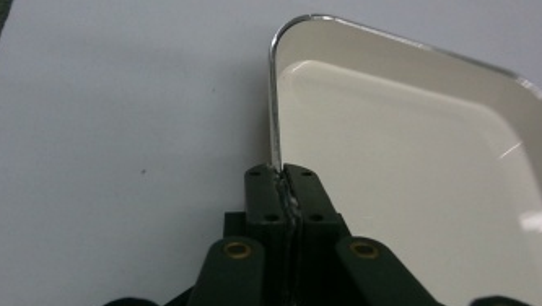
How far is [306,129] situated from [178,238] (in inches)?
2.52

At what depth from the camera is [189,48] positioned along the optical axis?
0.140 meters

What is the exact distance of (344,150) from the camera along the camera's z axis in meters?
0.141

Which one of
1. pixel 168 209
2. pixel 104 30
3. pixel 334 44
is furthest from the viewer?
pixel 334 44

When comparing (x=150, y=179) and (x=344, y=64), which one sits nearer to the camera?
(x=150, y=179)

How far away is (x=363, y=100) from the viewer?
0.165m

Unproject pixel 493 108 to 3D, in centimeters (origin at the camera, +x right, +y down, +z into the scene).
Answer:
(11.3, -2.3, 18.7)

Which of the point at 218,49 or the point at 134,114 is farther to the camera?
the point at 218,49

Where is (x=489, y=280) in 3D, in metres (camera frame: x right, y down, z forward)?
(0.083, 0.049, 0.137)

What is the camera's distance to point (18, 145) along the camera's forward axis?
0.103 meters

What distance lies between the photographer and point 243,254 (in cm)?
6.6

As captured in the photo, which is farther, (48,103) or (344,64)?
(344,64)

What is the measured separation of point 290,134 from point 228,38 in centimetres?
5.1

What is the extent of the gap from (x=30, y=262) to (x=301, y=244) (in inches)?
2.90

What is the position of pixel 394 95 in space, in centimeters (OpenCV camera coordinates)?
(5.8, -2.7, 17.3)

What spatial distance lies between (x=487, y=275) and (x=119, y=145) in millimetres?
144

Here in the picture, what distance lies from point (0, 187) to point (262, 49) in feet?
0.353

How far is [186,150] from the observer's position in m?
0.121

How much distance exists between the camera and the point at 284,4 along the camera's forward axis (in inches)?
6.78

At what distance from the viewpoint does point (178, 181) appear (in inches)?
4.51

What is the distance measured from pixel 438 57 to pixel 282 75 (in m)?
0.072

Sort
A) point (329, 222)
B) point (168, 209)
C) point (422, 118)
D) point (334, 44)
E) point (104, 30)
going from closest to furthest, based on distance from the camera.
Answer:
1. point (329, 222)
2. point (168, 209)
3. point (104, 30)
4. point (334, 44)
5. point (422, 118)

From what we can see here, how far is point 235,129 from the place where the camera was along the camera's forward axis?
132 millimetres
